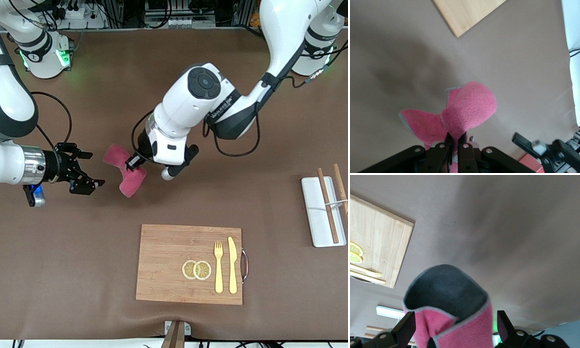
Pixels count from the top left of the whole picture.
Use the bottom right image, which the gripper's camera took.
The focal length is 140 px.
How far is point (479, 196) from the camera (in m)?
0.296
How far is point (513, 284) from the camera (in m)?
0.514
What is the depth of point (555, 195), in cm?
28.5
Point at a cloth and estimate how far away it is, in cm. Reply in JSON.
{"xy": [445, 292], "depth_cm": 23.3}
